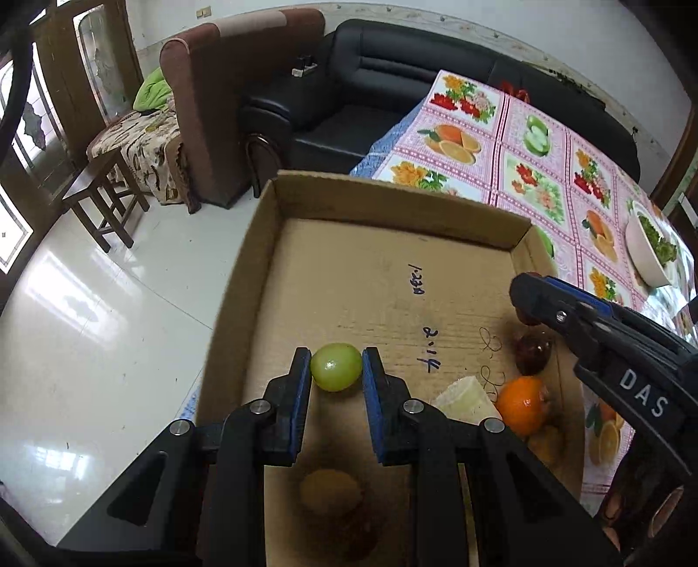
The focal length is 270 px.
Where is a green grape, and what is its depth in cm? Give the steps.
Pixel: (336, 366)
Opposite edges: (335, 342), (337, 392)
Apparent size = √((337 - 335)² + (392 - 342)²) = 50 px
Actual size ≈ 2.4 cm
Distance from the camera = focal length × actual size / apparent size = 270 × 2.4 / 50 = 13.0 cm
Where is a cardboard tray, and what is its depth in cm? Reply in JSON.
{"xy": [392, 205], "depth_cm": 17.8}
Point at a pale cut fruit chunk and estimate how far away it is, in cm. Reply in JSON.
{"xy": [467, 399], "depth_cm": 10.9}
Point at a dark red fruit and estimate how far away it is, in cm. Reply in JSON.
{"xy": [532, 353], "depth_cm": 13.3}
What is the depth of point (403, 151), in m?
0.254
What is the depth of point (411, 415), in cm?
7.4
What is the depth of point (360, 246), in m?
0.185
